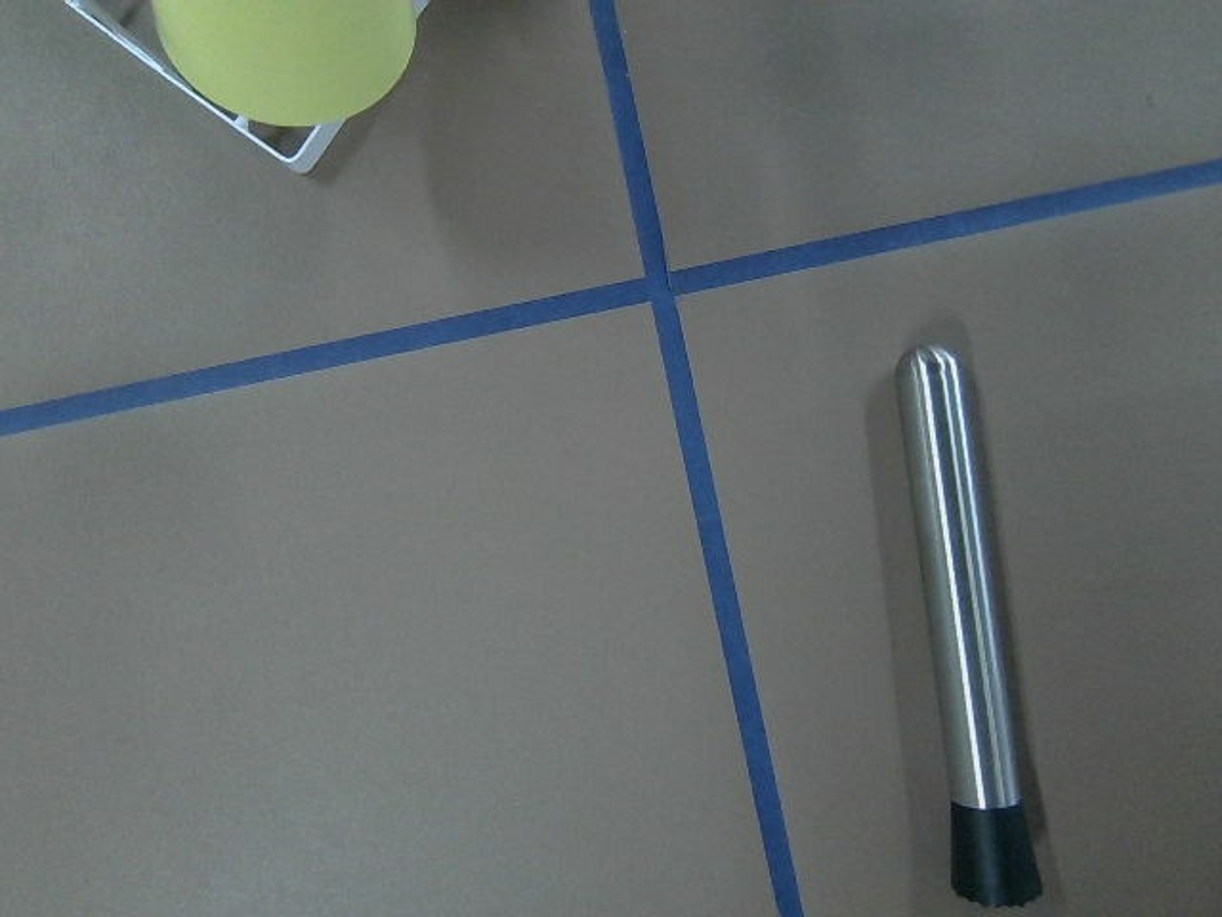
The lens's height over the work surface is 35 cm.
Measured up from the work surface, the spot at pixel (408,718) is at 0 cm.
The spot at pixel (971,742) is 2 cm above the work surface.
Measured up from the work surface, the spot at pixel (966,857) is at 2 cm.
